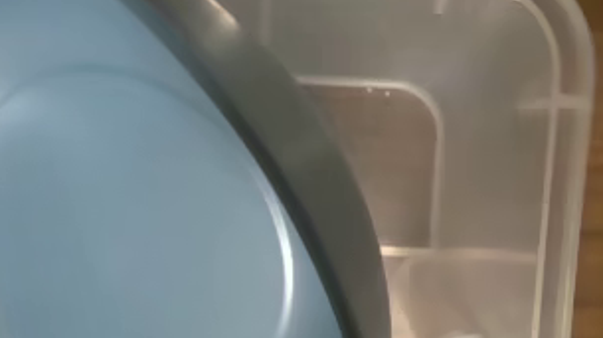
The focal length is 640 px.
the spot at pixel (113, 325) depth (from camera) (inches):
6.1
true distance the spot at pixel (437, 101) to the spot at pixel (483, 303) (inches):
3.4
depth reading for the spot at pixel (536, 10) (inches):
10.2
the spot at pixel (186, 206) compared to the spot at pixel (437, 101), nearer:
spot at pixel (186, 206)
